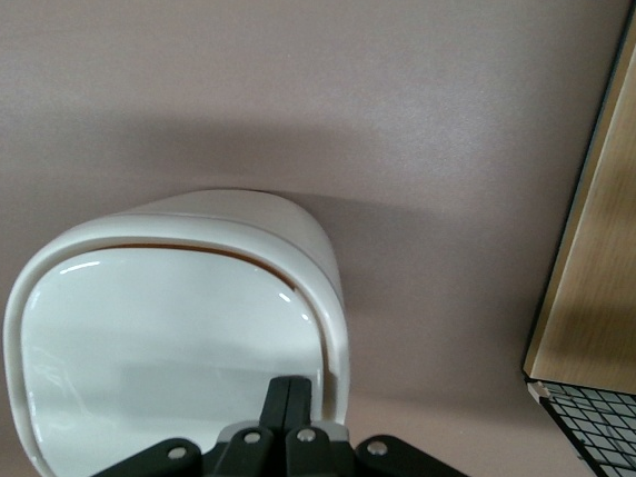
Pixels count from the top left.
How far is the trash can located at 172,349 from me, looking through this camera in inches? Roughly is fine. About 6 in.
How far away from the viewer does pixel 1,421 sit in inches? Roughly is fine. About 13 in.
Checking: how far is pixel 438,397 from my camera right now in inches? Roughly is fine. About 12 in.
